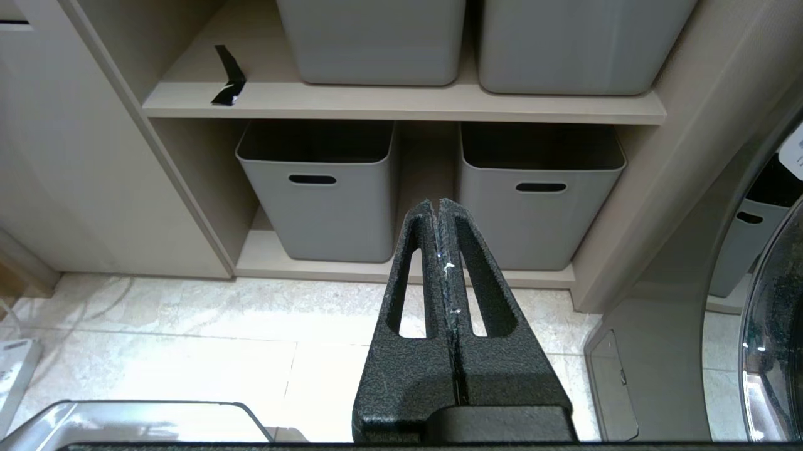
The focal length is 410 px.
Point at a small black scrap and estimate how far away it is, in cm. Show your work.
Pixel: (233, 84)
Edges: (227, 106), (231, 54)
Size in pixels = √((231 − 227)² + (106 − 54)²) = 52 px
True size ≈ 8.2 cm
Depth = focal length × true size ÷ size in pixels = 410 × 8.2 ÷ 52 = 64.7 cm
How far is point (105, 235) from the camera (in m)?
0.812
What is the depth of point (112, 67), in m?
0.535
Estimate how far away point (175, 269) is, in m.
0.899
